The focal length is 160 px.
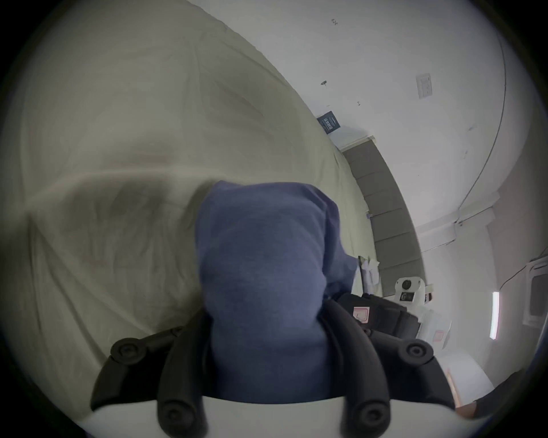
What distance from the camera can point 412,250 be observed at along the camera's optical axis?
68.0 cm

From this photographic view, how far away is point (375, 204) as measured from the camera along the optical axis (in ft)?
2.973

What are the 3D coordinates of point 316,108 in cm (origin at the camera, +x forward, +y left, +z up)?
(94.2, -30.0, 78.3)

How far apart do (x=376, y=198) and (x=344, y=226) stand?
2.290 feet

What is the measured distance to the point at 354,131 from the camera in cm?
109.8

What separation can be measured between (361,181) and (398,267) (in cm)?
62.5

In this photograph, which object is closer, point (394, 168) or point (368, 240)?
point (368, 240)

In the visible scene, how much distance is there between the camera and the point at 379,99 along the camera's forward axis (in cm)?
80.3

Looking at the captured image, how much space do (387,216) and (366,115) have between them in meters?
0.792

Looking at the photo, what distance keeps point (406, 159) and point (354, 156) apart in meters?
0.846

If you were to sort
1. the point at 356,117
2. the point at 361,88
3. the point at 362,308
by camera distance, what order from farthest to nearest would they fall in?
the point at 356,117, the point at 361,88, the point at 362,308

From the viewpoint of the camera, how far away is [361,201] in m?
0.896

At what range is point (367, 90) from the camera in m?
0.760

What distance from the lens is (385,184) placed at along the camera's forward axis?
0.901 metres

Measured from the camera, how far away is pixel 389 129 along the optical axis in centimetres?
102.7

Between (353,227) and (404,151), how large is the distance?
1.444 meters

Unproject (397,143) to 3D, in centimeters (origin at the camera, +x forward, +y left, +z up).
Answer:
(114.6, -117.6, 73.0)

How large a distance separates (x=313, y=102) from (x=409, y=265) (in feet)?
3.874

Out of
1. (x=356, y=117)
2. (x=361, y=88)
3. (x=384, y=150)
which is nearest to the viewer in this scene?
(x=361, y=88)

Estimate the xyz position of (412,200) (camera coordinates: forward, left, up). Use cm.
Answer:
(157.9, -177.1, 24.9)

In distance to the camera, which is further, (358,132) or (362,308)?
(358,132)

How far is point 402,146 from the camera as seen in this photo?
1.172 meters

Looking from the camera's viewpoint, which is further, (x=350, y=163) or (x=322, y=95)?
(x=350, y=163)
